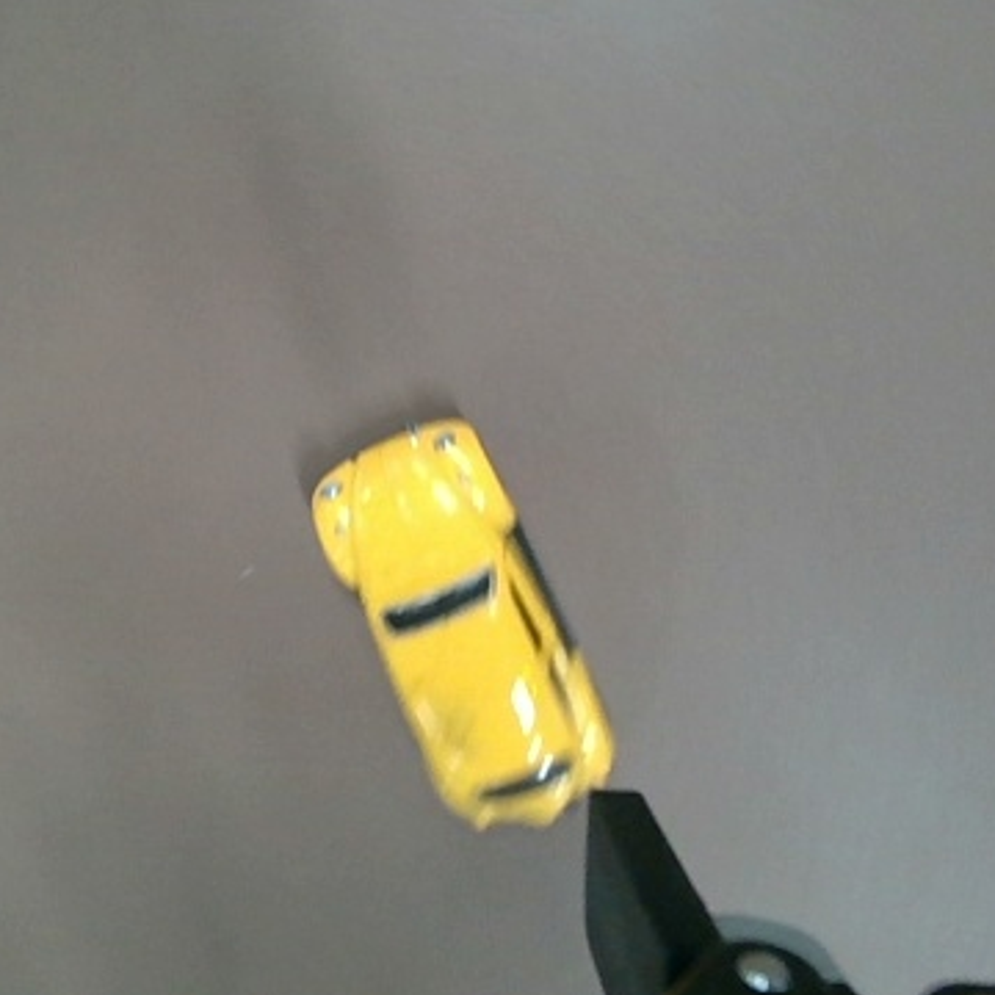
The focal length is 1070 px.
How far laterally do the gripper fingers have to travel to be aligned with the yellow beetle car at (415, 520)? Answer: 0.027 meters right
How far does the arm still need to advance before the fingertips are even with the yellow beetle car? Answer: 0.095 meters
